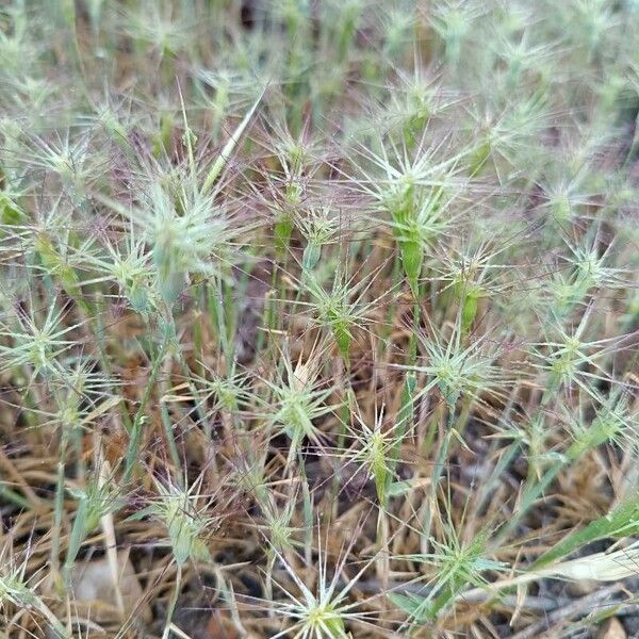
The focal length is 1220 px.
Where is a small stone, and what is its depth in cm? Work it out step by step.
Position in the image: (104, 589)
Opposite edges: (71, 575), (150, 611)
Apparent size = √((150 - 71)² + (611 - 575)²) = 87 px
Physical size ≈ 4.0 cm
Depth = focal length · physical size / apparent size = 1220 · 4.0 / 87 = 56.1 cm
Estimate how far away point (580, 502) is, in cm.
60.4
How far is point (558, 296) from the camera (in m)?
0.534
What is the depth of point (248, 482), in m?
0.531
